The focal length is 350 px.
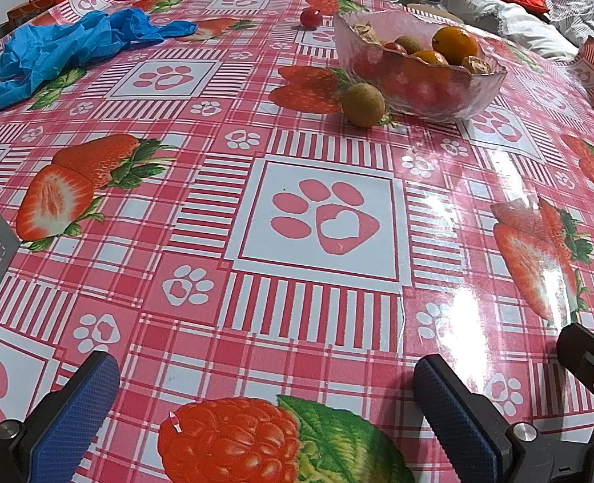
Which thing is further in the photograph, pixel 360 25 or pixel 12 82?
pixel 12 82

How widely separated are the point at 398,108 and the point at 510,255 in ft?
0.37

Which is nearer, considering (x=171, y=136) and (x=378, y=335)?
(x=378, y=335)

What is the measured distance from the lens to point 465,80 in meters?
0.17

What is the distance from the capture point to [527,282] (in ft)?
0.47

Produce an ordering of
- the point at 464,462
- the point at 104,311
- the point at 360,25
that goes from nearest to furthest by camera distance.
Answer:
1. the point at 464,462
2. the point at 104,311
3. the point at 360,25

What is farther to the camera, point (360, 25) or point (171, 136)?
point (360, 25)

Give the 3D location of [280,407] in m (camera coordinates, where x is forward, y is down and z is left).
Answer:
(0.104, 0.053, 0.004)

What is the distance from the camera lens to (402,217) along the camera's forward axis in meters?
0.16

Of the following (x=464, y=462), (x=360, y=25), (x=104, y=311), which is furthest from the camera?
(x=360, y=25)

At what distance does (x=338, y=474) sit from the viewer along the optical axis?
0.300 ft

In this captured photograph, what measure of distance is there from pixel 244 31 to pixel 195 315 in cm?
30.1

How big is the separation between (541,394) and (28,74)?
0.42 metres

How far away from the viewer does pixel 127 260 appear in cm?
13.3

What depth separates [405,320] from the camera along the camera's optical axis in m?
0.13

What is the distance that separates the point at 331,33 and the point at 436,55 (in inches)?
5.83

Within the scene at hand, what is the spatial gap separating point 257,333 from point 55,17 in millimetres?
498

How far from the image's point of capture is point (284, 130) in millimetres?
195

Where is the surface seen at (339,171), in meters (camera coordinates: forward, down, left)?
(0.175, -0.035, -0.022)

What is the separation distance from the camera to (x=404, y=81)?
186 millimetres

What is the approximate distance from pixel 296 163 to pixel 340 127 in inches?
1.84

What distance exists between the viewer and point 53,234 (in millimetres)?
138

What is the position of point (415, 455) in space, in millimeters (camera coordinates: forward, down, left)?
(95, 69, -40)
